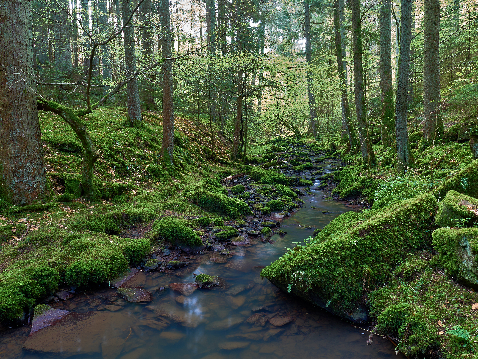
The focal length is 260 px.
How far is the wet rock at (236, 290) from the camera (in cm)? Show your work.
Edges: (228, 294), (243, 285)
Actual span ≈ 32.2 cm
Apparent span = √((243 − 228)² + (294 − 285)²) = 17 px
Depth = focal length × actual span ÷ apparent span = 260 × 32.2 ÷ 17 = 492.5 cm
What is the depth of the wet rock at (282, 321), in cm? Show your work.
Edges: (269, 321), (292, 320)
Actual span ≈ 33.7 cm
Apparent span = √((292 − 269)² + (321 − 320)²) = 23 px
Depth = focal length × actual span ÷ apparent span = 260 × 33.7 ÷ 23 = 381.0 cm
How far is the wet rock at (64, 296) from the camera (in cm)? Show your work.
Edges: (55, 295), (73, 295)
Actual span ≈ 29.4 cm
Apparent span = 73 − 55 = 18 px
Depth = focal length × actual span ÷ apparent span = 260 × 29.4 ÷ 18 = 424.7 cm
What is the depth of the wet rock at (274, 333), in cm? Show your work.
Edges: (262, 339), (283, 328)
Actual span ≈ 31.4 cm
Apparent span = √((283 − 262)² + (339 − 328)²) = 24 px
Depth = focal length × actual span ÷ apparent span = 260 × 31.4 ÷ 24 = 340.2 cm
